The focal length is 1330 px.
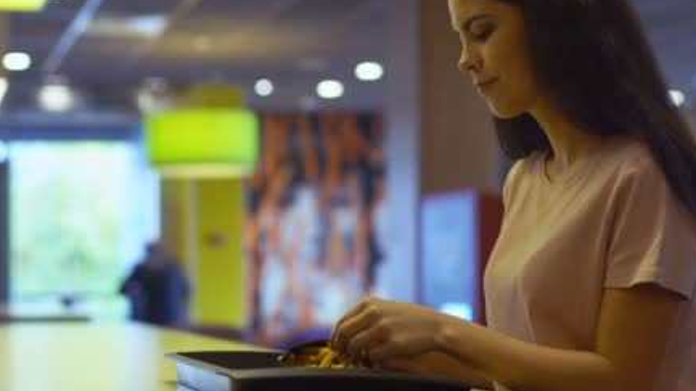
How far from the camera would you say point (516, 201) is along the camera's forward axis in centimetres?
156

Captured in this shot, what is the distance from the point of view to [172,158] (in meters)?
11.2

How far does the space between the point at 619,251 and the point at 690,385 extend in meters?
0.16

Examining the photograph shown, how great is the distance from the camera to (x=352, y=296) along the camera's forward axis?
15211mm

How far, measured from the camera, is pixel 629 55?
1375 millimetres

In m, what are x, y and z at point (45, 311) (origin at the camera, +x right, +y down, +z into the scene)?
(-1.59, 0.61, 7.00)

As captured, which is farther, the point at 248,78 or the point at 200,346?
the point at 248,78

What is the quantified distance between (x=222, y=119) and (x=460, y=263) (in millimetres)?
5330

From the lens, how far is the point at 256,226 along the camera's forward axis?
14947 mm

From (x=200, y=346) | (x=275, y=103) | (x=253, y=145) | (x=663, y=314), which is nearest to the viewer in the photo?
(x=663, y=314)

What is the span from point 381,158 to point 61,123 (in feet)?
12.0

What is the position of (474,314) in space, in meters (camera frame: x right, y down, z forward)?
(0.57, 0.53, 6.02)

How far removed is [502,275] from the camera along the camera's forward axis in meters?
1.45

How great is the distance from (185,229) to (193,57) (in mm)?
2665

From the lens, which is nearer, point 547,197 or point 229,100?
point 547,197

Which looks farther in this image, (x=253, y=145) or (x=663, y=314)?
(x=253, y=145)

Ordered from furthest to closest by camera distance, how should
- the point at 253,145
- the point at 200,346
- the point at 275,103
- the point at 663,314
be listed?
1. the point at 275,103
2. the point at 253,145
3. the point at 200,346
4. the point at 663,314

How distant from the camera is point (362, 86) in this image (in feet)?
42.6

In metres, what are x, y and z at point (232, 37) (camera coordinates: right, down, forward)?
(-0.90, -1.22, 10.31)

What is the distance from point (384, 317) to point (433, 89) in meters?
5.77

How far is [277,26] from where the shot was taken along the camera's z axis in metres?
9.81

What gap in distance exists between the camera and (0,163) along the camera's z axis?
11973 millimetres

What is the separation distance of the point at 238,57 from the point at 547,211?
9.96m
